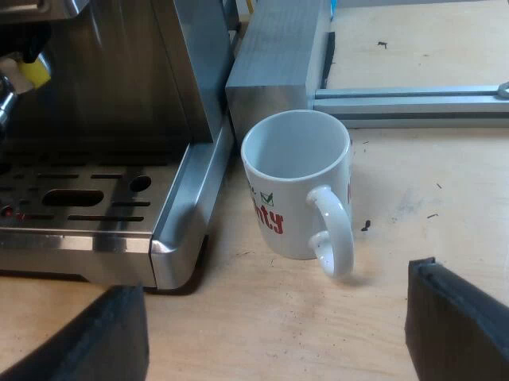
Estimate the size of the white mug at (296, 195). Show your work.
Real size ~ 12.1 cm
Opposite edges: (295, 110), (298, 259)
Size in pixels = sqrt((298 - 295)**2 + (259 - 110)**2) = 149 px
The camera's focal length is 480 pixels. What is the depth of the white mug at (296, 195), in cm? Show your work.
Depth = focal length * real size / size in pixels = 480 * 12.1 / 149 = 39.0 cm
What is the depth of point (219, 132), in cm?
45.6
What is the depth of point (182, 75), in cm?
40.2
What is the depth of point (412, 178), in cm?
44.6
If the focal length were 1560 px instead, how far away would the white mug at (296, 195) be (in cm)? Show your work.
Depth = focal length * real size / size in pixels = 1560 * 12.1 / 149 = 126.7 cm
